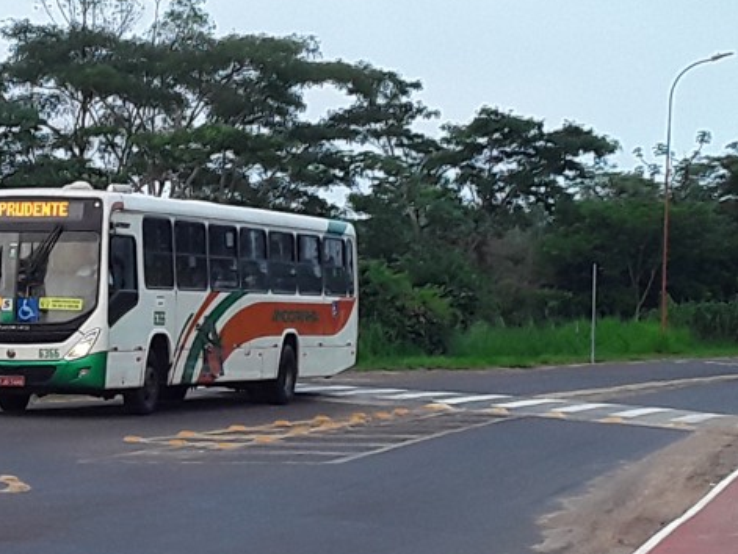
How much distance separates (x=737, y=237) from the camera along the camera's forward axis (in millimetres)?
64337

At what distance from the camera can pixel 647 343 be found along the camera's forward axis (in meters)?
52.2

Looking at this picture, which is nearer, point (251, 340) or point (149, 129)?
point (251, 340)

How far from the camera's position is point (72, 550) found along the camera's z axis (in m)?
11.7

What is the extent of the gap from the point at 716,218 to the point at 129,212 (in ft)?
145

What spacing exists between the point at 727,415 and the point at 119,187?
11229 millimetres

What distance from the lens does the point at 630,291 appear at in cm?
6424

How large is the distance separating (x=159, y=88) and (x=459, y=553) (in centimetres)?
4295

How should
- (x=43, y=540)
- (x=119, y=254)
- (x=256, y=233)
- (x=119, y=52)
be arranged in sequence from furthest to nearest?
(x=119, y=52), (x=256, y=233), (x=119, y=254), (x=43, y=540)

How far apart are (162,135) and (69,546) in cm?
3985

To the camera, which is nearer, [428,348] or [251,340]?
[251,340]

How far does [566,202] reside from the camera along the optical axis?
6330 centimetres

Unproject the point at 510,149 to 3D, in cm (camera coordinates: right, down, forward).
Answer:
(539, -488, 6267)

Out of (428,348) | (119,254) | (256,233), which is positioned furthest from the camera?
(428,348)

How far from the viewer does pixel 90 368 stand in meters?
21.9

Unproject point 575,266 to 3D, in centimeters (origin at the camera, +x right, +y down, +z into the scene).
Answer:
(786, -39, 6217)

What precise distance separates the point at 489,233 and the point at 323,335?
33933mm

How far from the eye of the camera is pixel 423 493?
1617 cm

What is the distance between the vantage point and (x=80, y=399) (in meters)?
27.1

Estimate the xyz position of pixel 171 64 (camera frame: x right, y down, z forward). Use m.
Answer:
(-6.47, -6.95, 53.71)

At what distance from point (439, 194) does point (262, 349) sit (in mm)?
31712

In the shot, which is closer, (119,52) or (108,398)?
(108,398)

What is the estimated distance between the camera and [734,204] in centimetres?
6661
